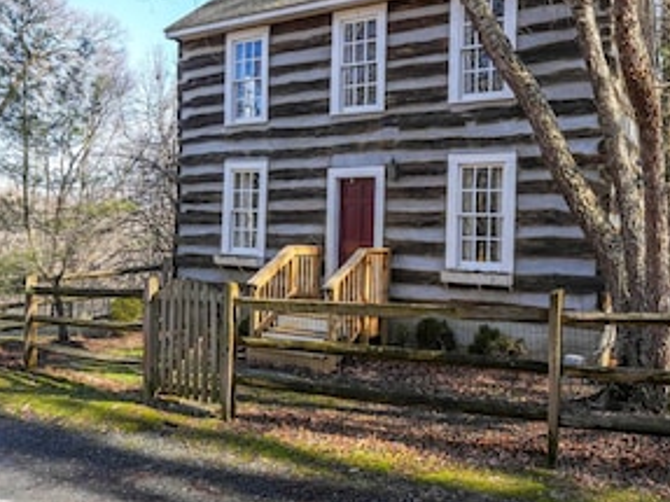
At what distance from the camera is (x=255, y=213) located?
13.7m

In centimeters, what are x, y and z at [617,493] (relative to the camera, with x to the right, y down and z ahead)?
(198, 169, 471)

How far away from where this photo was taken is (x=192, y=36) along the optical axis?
1492cm

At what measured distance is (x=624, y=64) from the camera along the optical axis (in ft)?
20.2

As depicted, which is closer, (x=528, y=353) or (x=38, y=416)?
(x=38, y=416)

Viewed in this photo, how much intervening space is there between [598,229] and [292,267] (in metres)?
5.84

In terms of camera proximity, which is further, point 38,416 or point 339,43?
point 339,43

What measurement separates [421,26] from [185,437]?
26.0 ft

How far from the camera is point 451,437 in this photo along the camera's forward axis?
6183mm

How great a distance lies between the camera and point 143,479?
5.51 m

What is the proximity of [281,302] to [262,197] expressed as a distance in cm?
662

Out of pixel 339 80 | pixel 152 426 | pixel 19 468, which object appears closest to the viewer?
pixel 19 468

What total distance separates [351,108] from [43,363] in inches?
254

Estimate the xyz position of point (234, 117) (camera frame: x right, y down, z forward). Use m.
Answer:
(-2.02, -2.76, 14.16)

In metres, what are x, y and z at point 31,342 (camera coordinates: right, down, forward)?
(-4.09, 1.22, 9.74)

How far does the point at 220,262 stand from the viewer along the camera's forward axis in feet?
46.3

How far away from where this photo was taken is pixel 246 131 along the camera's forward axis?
546 inches

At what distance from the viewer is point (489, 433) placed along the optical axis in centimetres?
623

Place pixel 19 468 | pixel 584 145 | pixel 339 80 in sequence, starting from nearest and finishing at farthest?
pixel 19 468, pixel 584 145, pixel 339 80

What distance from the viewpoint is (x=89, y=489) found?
5325 mm

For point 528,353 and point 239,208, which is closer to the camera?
point 528,353

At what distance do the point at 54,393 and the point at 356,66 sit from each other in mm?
7342

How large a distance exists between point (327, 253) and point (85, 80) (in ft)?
53.7
